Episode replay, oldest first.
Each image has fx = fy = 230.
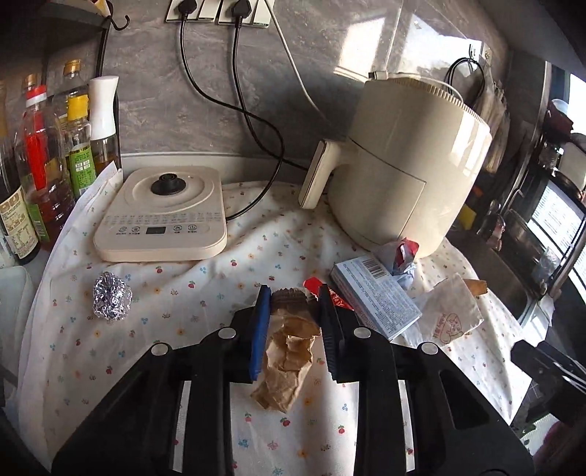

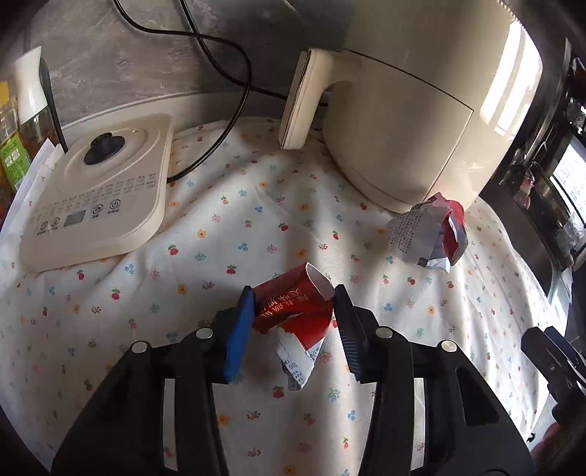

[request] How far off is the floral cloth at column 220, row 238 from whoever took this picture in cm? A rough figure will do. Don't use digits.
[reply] sixteen centimetres
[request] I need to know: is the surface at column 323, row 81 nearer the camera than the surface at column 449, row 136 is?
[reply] no
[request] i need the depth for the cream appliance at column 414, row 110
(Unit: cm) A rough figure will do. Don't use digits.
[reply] fourteen centimetres
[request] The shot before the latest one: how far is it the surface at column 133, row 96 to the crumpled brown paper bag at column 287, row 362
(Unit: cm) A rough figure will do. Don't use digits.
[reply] forty-five centimetres
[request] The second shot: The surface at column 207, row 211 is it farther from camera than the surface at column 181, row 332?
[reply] yes
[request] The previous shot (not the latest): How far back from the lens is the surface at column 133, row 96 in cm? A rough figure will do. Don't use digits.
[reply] twenty-six centimetres
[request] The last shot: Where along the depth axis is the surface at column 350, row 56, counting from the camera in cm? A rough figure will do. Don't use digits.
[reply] sixteen centimetres
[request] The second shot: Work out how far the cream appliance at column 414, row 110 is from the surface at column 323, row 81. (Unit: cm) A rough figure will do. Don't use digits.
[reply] eight centimetres
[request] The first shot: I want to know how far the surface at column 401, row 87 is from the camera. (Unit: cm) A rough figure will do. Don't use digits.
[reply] twenty-one centimetres
